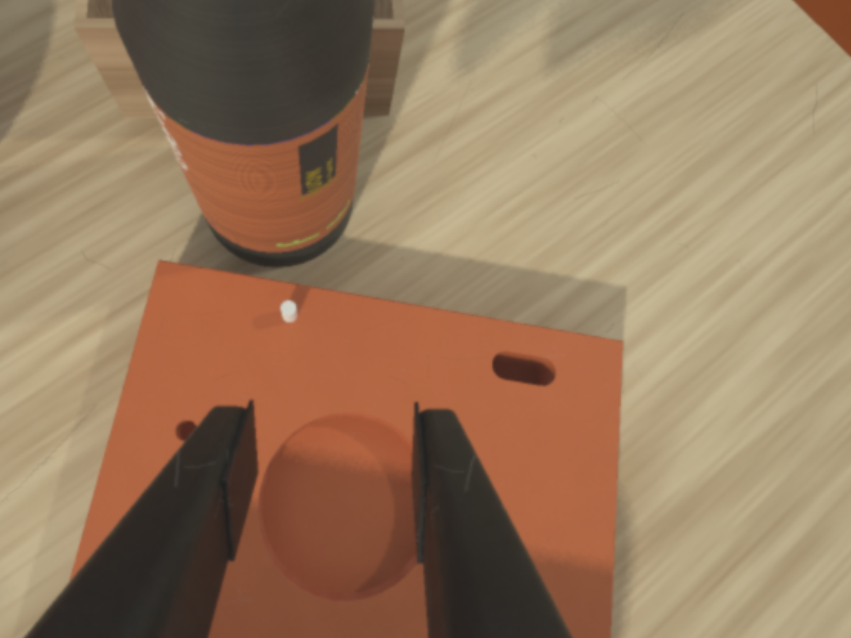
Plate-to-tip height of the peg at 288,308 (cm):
0.9
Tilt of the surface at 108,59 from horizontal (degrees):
90
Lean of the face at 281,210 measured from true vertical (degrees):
0
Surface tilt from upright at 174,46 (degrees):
24
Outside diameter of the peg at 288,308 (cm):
0.4
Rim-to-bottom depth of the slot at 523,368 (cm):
1.5
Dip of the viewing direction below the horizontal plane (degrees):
74
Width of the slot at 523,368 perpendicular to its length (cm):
0.8
